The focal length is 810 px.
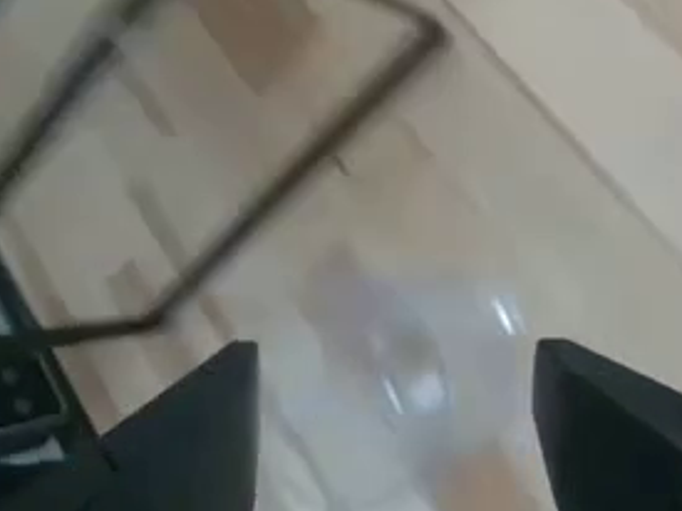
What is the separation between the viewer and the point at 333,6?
0.338 metres

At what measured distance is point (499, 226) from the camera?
30.5cm

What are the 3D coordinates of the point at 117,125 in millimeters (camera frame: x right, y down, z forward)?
(-114, -66, 405)

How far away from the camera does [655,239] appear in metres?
0.277

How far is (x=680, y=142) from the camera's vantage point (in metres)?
0.271

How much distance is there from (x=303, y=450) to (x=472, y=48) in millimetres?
183

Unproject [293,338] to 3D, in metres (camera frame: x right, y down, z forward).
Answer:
(-0.021, 0.036, 0.355)

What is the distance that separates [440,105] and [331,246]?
0.075 m

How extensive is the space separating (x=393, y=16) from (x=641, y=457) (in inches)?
10.67

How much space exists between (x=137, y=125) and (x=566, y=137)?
21.3 centimetres

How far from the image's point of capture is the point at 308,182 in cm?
34.7

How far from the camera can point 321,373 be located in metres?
0.348

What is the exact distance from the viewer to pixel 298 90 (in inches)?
13.72

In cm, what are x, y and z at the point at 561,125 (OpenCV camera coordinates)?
(7.9, -4.7, 29.1)

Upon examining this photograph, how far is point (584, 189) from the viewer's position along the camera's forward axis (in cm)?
28.8

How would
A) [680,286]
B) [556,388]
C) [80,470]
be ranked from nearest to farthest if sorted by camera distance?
[80,470]
[556,388]
[680,286]

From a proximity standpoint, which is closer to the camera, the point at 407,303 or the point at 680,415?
the point at 680,415

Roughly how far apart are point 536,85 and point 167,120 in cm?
18.2

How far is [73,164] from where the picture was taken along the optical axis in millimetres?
423

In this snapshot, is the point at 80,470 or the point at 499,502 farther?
the point at 499,502

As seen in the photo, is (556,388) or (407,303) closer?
(556,388)

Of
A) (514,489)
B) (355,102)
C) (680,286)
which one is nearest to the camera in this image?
(680,286)

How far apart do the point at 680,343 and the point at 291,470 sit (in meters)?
0.172
